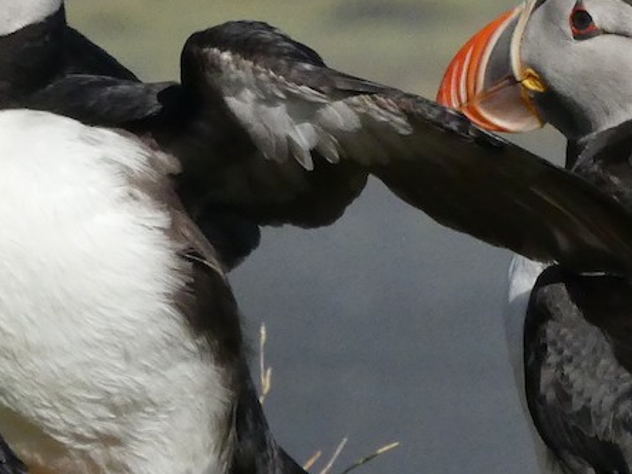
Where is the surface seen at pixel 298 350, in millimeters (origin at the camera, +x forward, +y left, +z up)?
(16511, 60, -381)

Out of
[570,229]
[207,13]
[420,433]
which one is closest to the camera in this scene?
[570,229]

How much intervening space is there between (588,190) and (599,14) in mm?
1519

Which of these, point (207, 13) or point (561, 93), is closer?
point (561, 93)

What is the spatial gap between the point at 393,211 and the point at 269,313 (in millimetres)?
2800

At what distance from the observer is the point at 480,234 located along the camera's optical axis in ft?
28.3

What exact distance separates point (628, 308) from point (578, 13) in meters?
0.88

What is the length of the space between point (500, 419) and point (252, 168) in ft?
20.7

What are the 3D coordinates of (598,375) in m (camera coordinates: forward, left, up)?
(8.83, -0.50, -0.25)

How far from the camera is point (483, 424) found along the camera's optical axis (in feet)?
49.7

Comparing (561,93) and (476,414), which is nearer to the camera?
(561,93)

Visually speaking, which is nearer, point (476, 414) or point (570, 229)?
point (570, 229)

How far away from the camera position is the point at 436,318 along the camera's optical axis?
17.2m

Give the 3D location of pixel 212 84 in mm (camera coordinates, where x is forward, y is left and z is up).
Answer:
(8598, 180, 266)

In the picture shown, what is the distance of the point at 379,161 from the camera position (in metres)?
8.67

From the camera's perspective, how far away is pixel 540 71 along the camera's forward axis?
32.1ft

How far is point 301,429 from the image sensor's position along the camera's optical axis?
14882mm

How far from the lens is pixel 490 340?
16726 millimetres

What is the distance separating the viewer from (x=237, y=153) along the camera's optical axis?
902 cm

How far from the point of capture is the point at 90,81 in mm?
9314

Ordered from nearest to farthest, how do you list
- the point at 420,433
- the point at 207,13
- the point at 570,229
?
1. the point at 570,229
2. the point at 420,433
3. the point at 207,13

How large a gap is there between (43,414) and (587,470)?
0.99 metres

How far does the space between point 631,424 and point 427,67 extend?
14.4m
